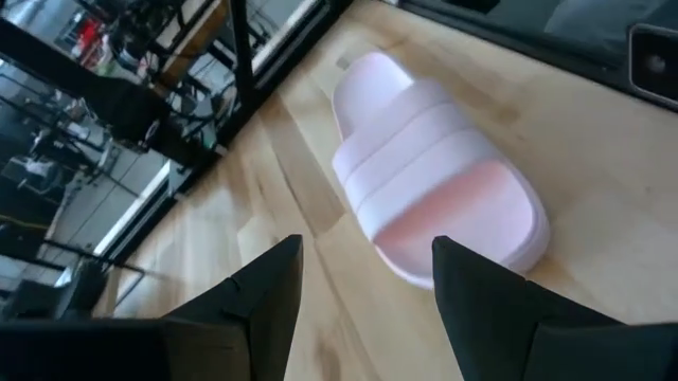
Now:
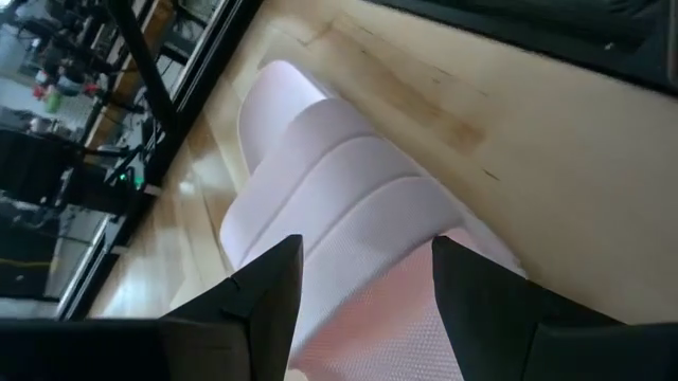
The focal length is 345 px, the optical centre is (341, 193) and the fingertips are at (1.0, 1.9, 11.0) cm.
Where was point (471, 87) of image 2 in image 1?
[513, 85]
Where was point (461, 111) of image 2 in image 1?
[505, 99]
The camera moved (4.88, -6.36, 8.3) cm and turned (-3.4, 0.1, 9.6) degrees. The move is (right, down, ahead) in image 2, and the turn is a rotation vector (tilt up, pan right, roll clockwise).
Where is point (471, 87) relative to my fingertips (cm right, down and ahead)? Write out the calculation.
In image 1: (513, 85)
Lens distortion: small
Without the rotation = (513, 85) rotated by (3.4, -0.1, -9.6) degrees = (494, 34)
Disparity in y = 34 - 87 = -53 px
Pixels from centre = 34 - 193 = -159 px
Depth = (focal length * move down - pixels from centre * move ahead) / disparity = (345 * (-6.36) - (-159) * 8.3) / (-53) = (-2194.2 - (-1319.7)) / (-53) = -874.5 / (-53) = 16.5 cm
Right of the camera = (x - centre x) * depth / focal length = (471 - 341) * 16.5 / 345 = 6.2 cm
Down from the camera = (y - centre y) * depth / focal length = (87 - 193) * 16.5 / 345 = -5.1 cm
Offset = (right, down, depth) - fingertips = (6.2, -5.1, 16.5) - (1.0, 1.9, 11.0) = (5.2, -7.0, 5.5) cm
Would the fingertips close on that exact spot? no
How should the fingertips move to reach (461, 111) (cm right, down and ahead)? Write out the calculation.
In image 1: (505, 99)
Lens distortion: small
Without the rotation = (505, 99) rotated by (3.4, -0.1, -9.6) degrees = (488, 50)
Disparity in y = 50 - 111 = -61 px
Pixels from centre = 50 - 193 = -143 px
Depth = (focal length * move down - pixels from centre * move ahead) / disparity = (345 * (-6.36) - (-143) * 8.3) / (-61) = (-2194.2 - (-1186.9)) / (-61) = -1007.3 / (-61) = 16.5 cm
Right of the camera = (x - centre x) * depth / focal length = (461 - 341) * 16.5 / 345 = 5.7 cm
Down from the camera = (y - centre y) * depth / focal length = (111 - 193) * 16.5 / 345 = -3.9 cm
Offset = (right, down, depth) - fingertips = (5.7, -3.9, 16.5) - (1.0, 1.9, 11.0) = (4.7, -5.8, 5.5) cm
Would the fingertips close on that exact spot? no
